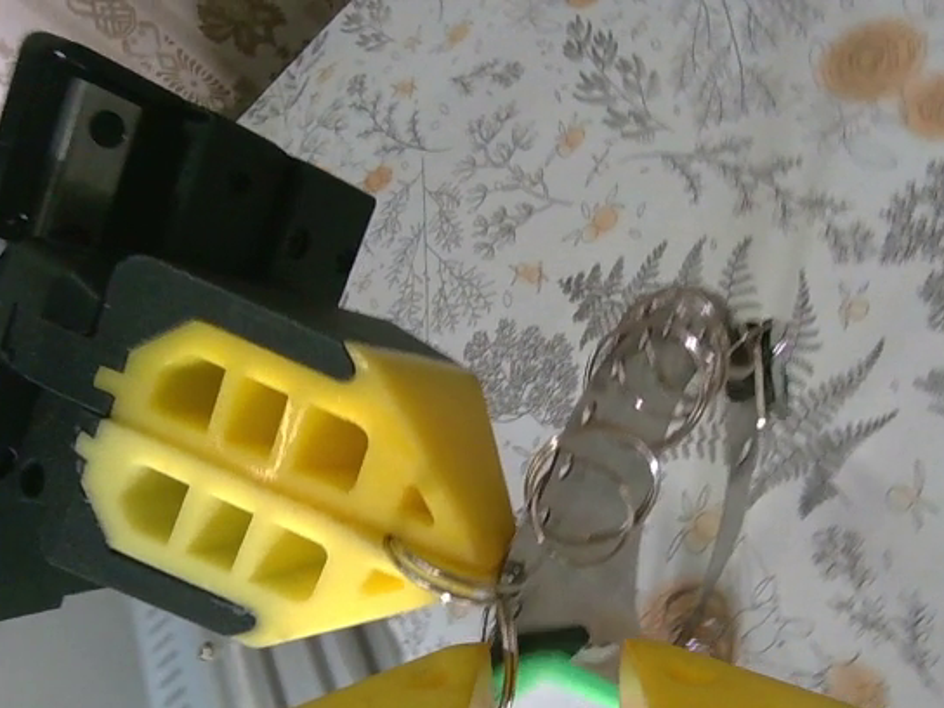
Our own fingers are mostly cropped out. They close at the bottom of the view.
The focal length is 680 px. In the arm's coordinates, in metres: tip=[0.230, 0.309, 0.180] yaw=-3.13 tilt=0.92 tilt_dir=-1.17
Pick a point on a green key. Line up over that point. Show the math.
Green key: at (544, 691)
Spot straight below the gripper: (606, 676)
Error right in the image ≈ -0.010 m
Error up in the image ≈ -0.003 m
Image right, in the arm's axes = (cos(yaw), sin(yaw)) = (cos(-3.13), sin(-3.13)) = (-1.000, -0.012)
Image up, in the arm's axes = (-sin(yaw), cos(yaw)) = (0.012, -1.000)
Move = error right * image right + error up * image up = -0.010 * (-1.000, -0.012) + (-0.003) * (0.012, -1.000) = (0.010, 0.003) m
Goal = tip + move = (0.230, 0.309) + (0.010, 0.003) = (0.240, 0.312) m
Length of the move = sqrt(0.010^2 + 0.003^2) = 0.010 m
Lined up already (within 0.02 m)? 0.010 < 0.02, so yes
